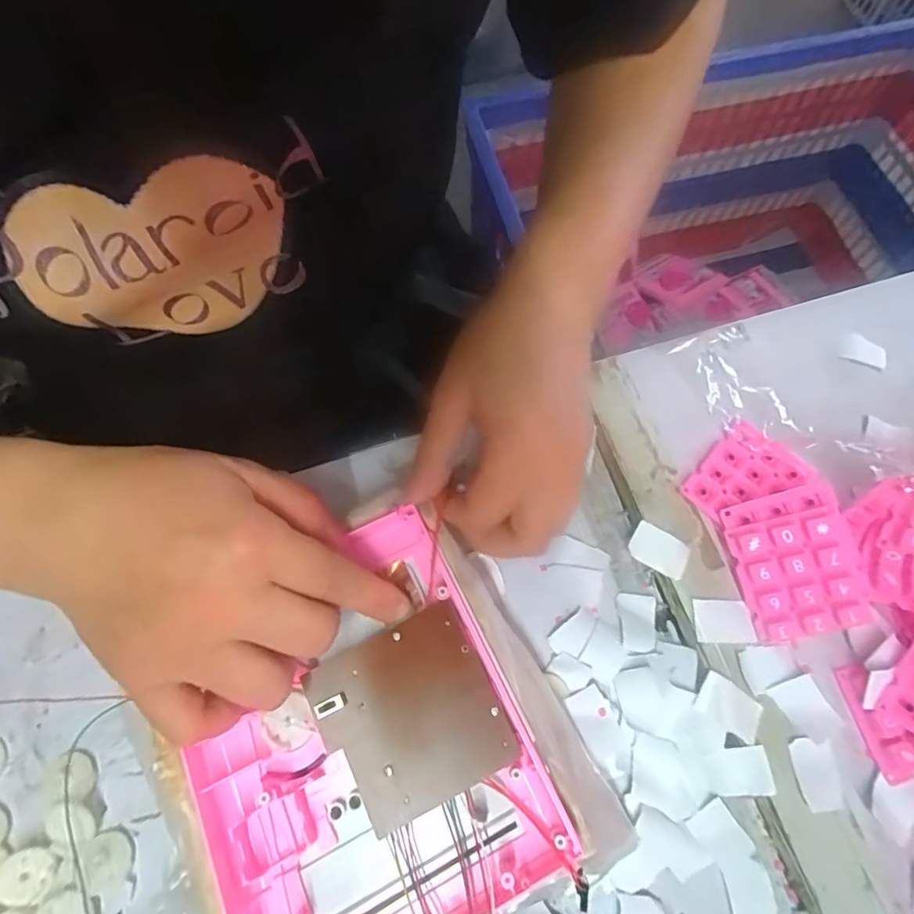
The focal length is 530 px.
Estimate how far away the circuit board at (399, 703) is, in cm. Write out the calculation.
Edge pixels: (367, 637), (450, 799)
Physical span: about 7.9 cm
Apparent span = sqrt((450 - 367)^2 + (799 - 637)^2) = 182 px
Depth = focal length * physical span / apparent span = 530 * 7.9 / 182 = 23.0 cm
